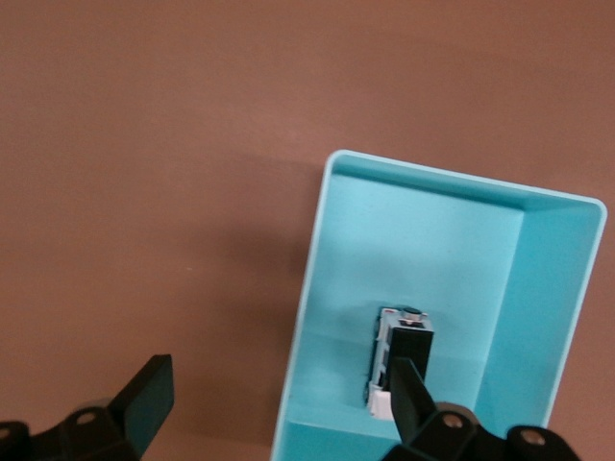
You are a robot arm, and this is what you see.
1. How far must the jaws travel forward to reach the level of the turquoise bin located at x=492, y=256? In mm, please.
251 millimeters
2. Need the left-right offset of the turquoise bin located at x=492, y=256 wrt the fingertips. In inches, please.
Right: 8.6 inches
